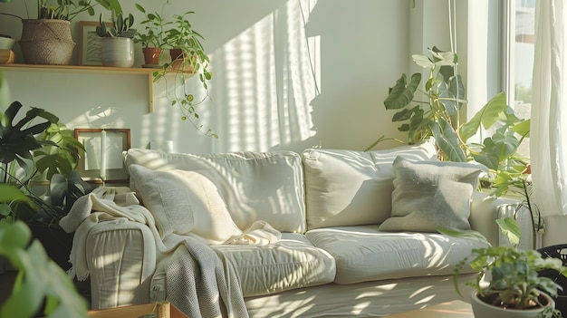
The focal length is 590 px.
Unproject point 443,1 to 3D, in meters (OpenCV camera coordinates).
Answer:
(1.14, -1.13, 4.21)

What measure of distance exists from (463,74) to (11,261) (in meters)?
4.16

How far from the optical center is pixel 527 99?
3943mm

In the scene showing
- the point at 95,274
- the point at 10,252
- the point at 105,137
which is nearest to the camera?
the point at 10,252

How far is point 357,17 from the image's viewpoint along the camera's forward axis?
4.13 metres

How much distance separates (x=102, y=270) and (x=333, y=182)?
1594 mm

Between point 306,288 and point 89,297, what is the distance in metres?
1.09

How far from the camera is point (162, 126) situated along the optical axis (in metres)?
3.69

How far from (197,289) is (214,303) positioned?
9 cm

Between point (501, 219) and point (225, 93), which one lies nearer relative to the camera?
point (501, 219)

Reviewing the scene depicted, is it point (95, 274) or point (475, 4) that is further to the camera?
point (475, 4)

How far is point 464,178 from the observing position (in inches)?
130

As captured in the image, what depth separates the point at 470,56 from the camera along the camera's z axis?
13.3ft

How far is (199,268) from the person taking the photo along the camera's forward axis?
2465 millimetres

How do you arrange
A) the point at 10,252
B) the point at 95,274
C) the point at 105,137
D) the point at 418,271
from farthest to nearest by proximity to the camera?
the point at 105,137 > the point at 418,271 > the point at 95,274 > the point at 10,252

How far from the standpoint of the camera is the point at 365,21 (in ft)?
13.6

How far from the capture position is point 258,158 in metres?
3.50

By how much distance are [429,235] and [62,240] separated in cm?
189

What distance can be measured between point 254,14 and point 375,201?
1443 mm

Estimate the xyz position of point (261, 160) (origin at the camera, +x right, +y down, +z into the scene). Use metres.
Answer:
(-0.13, 0.01, 3.49)

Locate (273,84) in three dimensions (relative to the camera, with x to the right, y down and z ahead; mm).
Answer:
(-63, -493, 3912)

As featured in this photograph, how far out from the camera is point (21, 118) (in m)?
3.38

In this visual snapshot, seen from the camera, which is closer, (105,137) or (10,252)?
(10,252)
